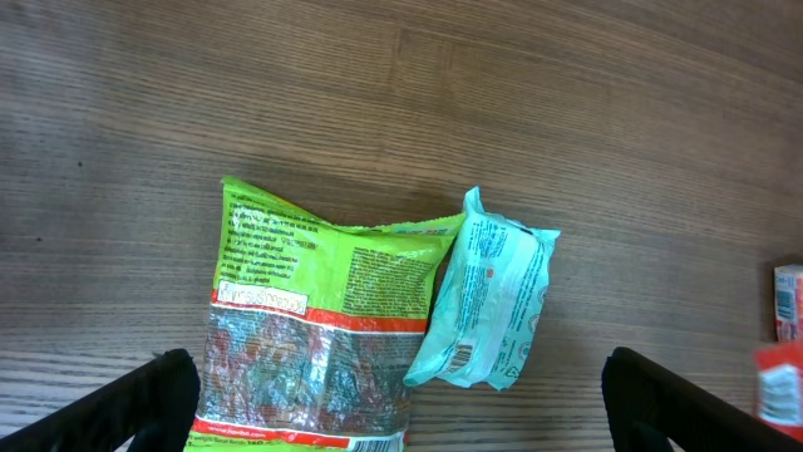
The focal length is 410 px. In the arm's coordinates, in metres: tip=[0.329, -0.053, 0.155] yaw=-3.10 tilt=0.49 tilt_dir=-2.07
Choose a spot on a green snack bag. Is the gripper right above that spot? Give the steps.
Green snack bag: pixel (321, 293)
Where the gripper would land: (335, 277)
Offset right in the image ~ -0.007 m
Offset up in the image ~ -0.009 m
Image right, in the arm's axes = (cos(yaw), sin(yaw)) = (cos(-3.10), sin(-3.10)) = (-0.999, -0.042)
Image up, in the arm's axes = (-sin(yaw), cos(yaw)) = (0.042, -0.999)
Move = offset right * image right + offset up * image up = -0.007 * (-0.999, -0.042) + (-0.009) * (0.042, -0.999) = (0.007, 0.009) m
Goal = tip + move = (0.329, -0.053) + (0.007, 0.009) = (0.336, -0.044) m
Distance to move = sqrt(0.007**2 + 0.009**2) = 0.011 m
Lined up (within 0.02 m)? 0.011 < 0.02, so yes
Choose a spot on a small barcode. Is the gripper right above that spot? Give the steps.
Small barcode: pixel (461, 358)
Where the gripper would land: (335, 277)
Offset right in the image ~ 0.075 m
Offset up in the image ~ -0.050 m
Image right, in the arm's axes = (cos(yaw), sin(yaw)) = (cos(-3.10), sin(-3.10)) = (-0.999, -0.042)
Image up, in the arm's axes = (-sin(yaw), cos(yaw)) = (0.042, -0.999)
Move = offset right * image right + offset up * image up = 0.075 * (-0.999, -0.042) + (-0.050) * (0.042, -0.999) = (-0.077, 0.047) m
Goal = tip + move = (0.329, -0.053) + (-0.077, 0.047) = (0.252, -0.006) m
Distance to move = sqrt((-0.077)**2 + 0.047**2) = 0.090 m
Lined up (within 0.02 m)? 0.090 >= 0.02, so no
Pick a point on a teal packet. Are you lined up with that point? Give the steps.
Teal packet: pixel (478, 340)
Where the gripper would land: (335, 277)
Offset right in the image ~ 0.085 m
Offset up in the image ~ -0.041 m
Image right, in the arm's axes = (cos(yaw), sin(yaw)) = (cos(-3.10), sin(-3.10)) = (-0.999, -0.042)
Image up, in the arm's axes = (-sin(yaw), cos(yaw)) = (0.042, -0.999)
Move = offset right * image right + offset up * image up = 0.085 * (-0.999, -0.042) + (-0.041) * (0.042, -0.999) = (-0.087, 0.037) m
Goal = tip + move = (0.329, -0.053) + (-0.087, 0.037) = (0.242, -0.016) m
Distance to move = sqrt((-0.087)**2 + 0.037**2) = 0.095 m
Lined up (within 0.02 m)? 0.095 >= 0.02, so no
